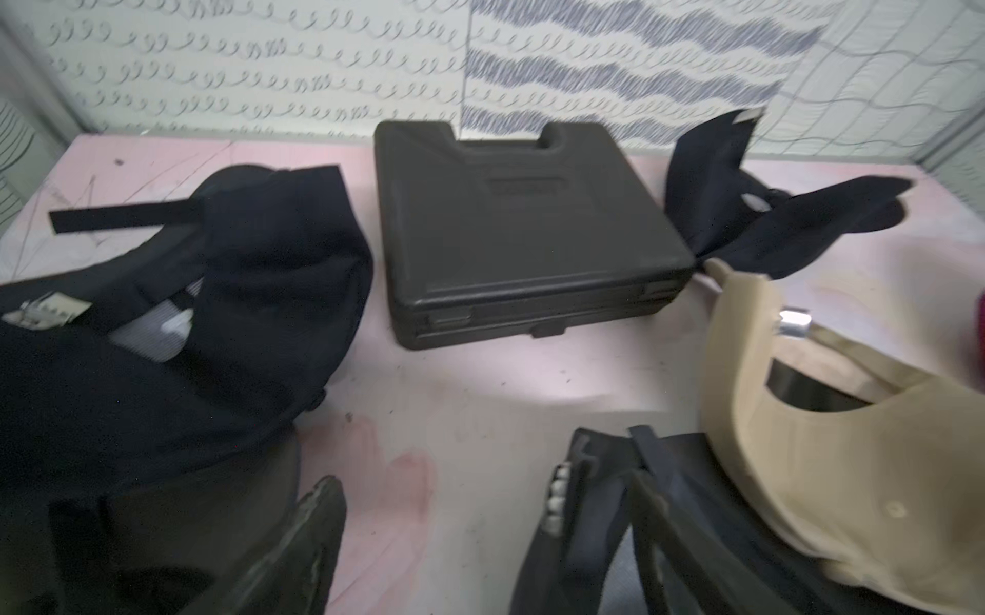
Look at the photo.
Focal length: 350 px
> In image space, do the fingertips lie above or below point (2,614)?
above
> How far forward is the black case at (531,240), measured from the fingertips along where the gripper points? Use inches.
6.7 in
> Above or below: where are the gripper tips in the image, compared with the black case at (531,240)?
below
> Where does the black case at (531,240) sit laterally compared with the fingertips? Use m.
0.032 m to the right
